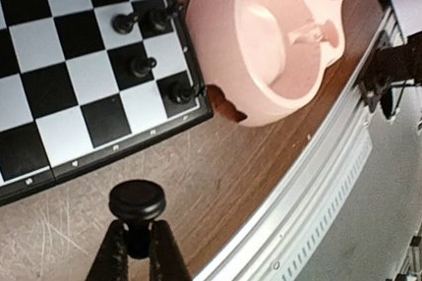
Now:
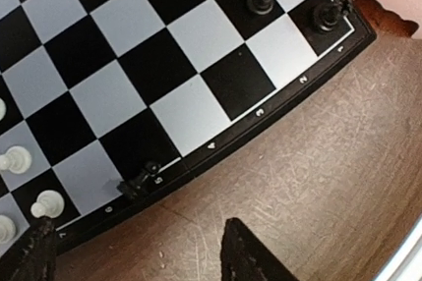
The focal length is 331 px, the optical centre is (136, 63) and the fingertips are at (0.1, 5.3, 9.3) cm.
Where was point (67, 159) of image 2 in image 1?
out of view
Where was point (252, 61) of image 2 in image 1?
[120, 108]
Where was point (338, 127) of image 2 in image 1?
[167, 172]
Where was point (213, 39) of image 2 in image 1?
[97, 83]
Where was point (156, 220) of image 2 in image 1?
[17, 214]
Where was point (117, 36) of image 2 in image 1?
[25, 55]
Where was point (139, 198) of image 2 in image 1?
[10, 192]
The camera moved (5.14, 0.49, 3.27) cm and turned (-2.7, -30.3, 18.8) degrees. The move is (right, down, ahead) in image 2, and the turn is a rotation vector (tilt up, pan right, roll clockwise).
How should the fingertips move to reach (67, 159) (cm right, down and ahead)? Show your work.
Same point in image 1: out of view, so can't triangulate
Depth by eye ≈ 17.4 cm
Right of the camera ≈ -3.8 cm
Down from the camera ≈ 5.3 cm
Offset = (right, down, depth) − fingertips = (-3.8, 5.3, 17.4) − (0.1, 5.3, 9.3) = (-3.9, 0.0, 8.1) cm
Would closing now pinch that exact spot? no
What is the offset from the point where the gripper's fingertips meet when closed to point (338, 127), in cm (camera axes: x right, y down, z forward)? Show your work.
Same point in image 1: (167, 172)
Lens distortion: too large to triangulate
Depth by eye ≈ 17.5 cm
Right of the camera ≈ 12.4 cm
Down from the camera ≈ 3.9 cm
Offset = (right, down, depth) − fingertips = (12.4, 3.9, 17.5) − (0.1, 5.3, 9.3) = (12.3, -1.4, 8.2) cm
Would closing now pinch that exact spot? no
